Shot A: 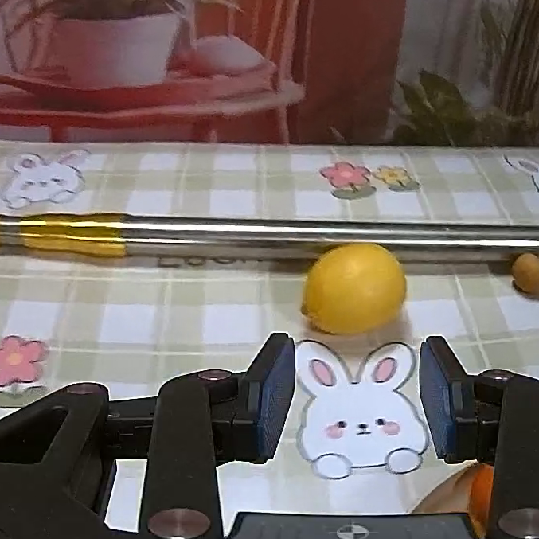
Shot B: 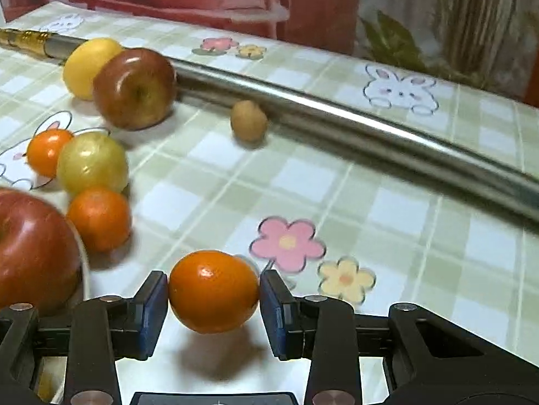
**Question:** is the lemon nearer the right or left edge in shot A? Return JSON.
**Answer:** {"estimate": "right"}

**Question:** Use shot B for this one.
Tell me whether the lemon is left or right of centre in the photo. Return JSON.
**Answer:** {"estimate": "left"}

